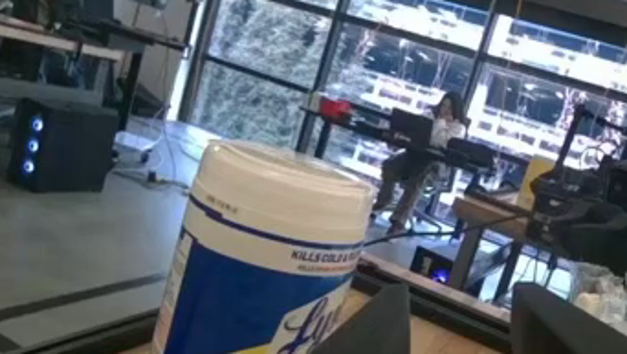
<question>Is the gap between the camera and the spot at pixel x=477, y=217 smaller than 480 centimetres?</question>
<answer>Yes</answer>
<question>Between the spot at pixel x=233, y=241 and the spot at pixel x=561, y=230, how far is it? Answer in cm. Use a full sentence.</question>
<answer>The spot at pixel x=561, y=230 and the spot at pixel x=233, y=241 sit about 34 centimetres from each other.</answer>
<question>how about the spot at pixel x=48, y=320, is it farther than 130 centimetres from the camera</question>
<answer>Yes</answer>
